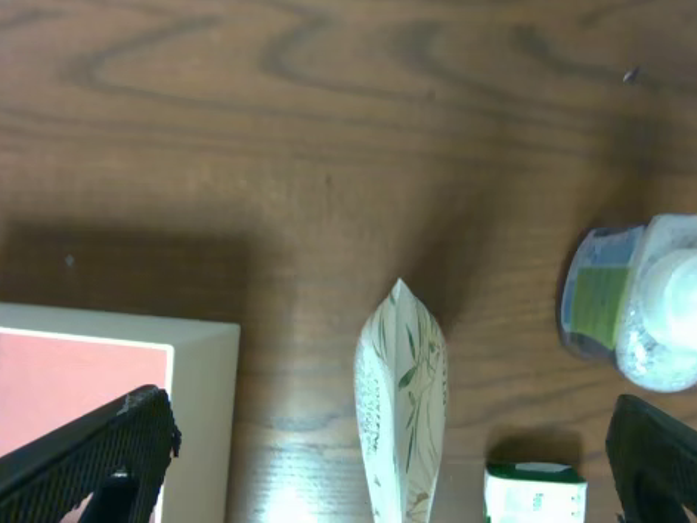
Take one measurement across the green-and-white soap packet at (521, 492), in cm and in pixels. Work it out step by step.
Actual size ≈ 5.7 cm
Opposite edges: (485, 492), (585, 492)
Size in pixels = 585 − 485 = 100 px
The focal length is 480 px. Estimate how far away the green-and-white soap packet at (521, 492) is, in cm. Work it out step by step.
Depth = focal length × actual size ÷ size in pixels = 480 × 5.7 ÷ 100 = 27.4 cm
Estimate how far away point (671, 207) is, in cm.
30.4
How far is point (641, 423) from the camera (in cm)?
8.0
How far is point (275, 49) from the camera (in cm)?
31.9
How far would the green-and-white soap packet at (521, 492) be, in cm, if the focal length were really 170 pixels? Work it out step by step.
Depth = focal length × actual size ÷ size in pixels = 170 × 5.7 ÷ 100 = 9.7 cm
